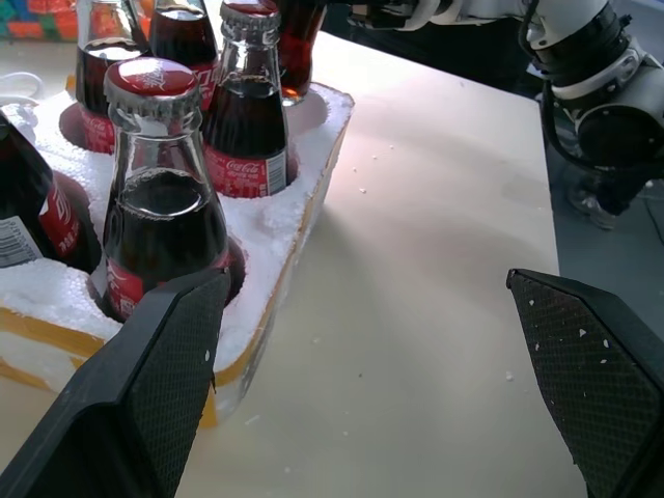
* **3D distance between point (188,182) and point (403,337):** 198 mm.
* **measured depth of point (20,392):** 212 mm.
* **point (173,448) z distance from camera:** 69 mm.
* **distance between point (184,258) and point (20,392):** 144 mm.
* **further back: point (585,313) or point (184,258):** Point (184,258).
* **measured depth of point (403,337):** 291 mm.
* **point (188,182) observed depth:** 144 mm.
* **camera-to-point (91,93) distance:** 212 mm.
